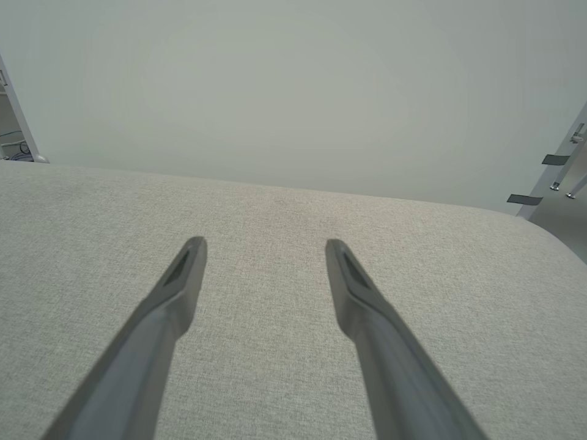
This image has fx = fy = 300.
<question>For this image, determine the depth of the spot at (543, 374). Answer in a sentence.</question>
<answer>It's about 0.254 m away.</answer>
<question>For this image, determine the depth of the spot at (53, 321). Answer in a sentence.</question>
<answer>It's about 0.222 m away.</answer>
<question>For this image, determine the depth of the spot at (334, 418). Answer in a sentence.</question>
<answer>It's about 0.202 m away.</answer>
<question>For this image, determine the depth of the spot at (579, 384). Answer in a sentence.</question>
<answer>It's about 0.251 m away.</answer>
